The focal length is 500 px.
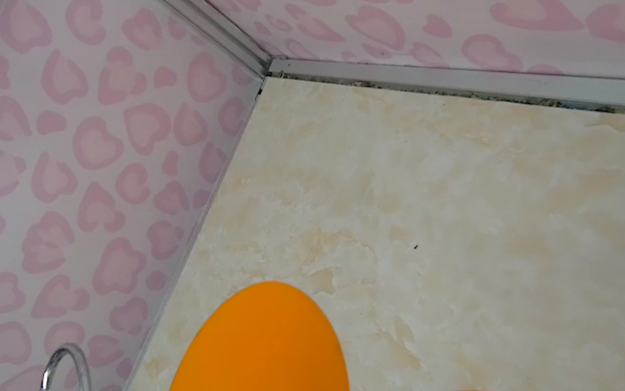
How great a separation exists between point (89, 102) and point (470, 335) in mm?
557

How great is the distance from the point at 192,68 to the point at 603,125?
553 millimetres

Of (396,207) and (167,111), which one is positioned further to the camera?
(167,111)

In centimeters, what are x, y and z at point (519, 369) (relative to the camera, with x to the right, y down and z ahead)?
(15.8, 12.6, 39.8)

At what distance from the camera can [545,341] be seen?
15.55 inches

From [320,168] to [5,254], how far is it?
17.45 inches

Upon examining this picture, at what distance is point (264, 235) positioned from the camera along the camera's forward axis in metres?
0.64

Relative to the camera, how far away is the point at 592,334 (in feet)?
1.24

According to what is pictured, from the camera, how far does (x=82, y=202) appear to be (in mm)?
698

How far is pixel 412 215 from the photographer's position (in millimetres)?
511

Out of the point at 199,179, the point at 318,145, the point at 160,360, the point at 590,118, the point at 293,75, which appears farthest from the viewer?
the point at 199,179

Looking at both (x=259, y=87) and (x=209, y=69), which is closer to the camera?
(x=209, y=69)

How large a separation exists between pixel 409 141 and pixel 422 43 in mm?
98

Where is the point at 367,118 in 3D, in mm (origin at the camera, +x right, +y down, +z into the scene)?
(62, -84, 599)

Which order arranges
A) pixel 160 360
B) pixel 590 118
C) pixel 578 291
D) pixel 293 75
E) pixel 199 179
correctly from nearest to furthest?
pixel 578 291 → pixel 590 118 → pixel 160 360 → pixel 293 75 → pixel 199 179

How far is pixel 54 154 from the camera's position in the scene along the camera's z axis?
0.66m

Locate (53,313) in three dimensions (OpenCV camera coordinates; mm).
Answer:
(-387, 165, 706)

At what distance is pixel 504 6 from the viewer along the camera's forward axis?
1.420ft

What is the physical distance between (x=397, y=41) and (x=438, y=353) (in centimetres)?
31.5

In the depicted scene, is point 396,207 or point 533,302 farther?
point 396,207

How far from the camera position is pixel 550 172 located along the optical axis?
0.44 meters

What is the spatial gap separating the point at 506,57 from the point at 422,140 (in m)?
0.10

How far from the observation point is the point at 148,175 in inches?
29.71
